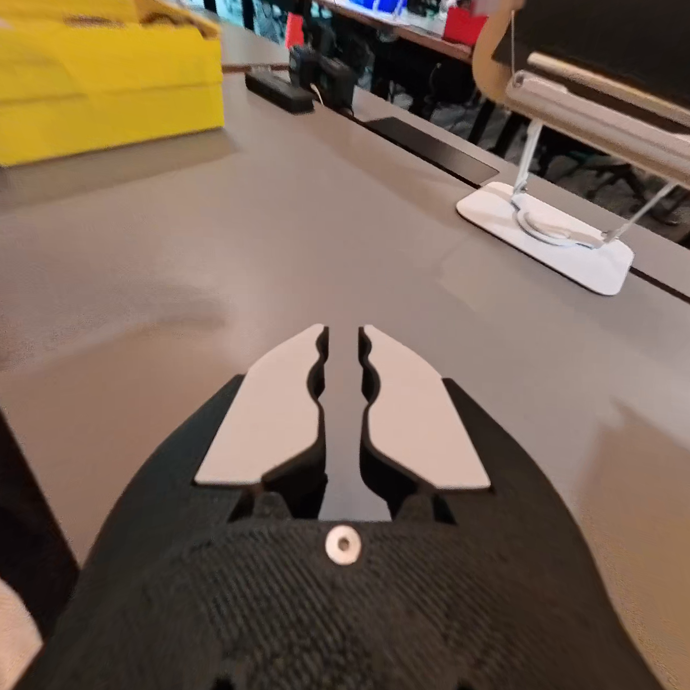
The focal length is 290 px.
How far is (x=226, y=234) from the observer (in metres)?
0.296

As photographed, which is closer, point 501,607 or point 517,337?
point 501,607

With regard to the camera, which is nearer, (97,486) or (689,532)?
(97,486)

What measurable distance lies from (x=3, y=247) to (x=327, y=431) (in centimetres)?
30.7

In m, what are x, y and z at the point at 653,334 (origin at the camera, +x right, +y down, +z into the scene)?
(0.338, -0.012, 0.317)

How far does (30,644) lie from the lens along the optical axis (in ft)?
0.437

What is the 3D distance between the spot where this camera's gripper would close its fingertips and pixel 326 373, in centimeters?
8.3

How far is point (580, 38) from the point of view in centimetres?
25.8

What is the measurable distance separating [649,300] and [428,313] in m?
0.306

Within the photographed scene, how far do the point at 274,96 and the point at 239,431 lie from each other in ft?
2.130

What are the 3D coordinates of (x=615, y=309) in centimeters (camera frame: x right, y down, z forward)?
(31.3, -4.1, 33.4)

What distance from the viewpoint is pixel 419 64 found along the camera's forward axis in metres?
1.508

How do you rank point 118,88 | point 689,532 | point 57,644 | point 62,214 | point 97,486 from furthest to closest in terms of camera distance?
1. point 118,88
2. point 62,214
3. point 689,532
4. point 97,486
5. point 57,644

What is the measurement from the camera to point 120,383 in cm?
19.1

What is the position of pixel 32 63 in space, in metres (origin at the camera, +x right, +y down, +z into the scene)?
(-0.284, -0.256, 0.263)

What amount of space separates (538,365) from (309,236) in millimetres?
261

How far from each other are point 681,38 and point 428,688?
1.397 ft

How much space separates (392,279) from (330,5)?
2.196m

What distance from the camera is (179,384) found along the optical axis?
0.648ft

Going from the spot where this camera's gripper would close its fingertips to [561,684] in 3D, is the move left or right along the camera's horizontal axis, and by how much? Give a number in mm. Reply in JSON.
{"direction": "right", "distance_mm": 28}

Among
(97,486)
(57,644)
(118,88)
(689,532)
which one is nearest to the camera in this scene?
(57,644)

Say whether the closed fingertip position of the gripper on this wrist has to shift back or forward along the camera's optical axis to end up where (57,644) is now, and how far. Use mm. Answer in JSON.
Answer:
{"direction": "back", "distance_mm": 103}

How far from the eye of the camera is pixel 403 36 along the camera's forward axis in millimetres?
1426

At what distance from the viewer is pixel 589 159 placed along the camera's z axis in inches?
108.49

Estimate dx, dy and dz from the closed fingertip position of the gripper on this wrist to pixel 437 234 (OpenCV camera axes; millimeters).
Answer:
(116, -132, 219)

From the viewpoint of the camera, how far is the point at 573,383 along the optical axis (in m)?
0.257

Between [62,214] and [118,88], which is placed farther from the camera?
[118,88]
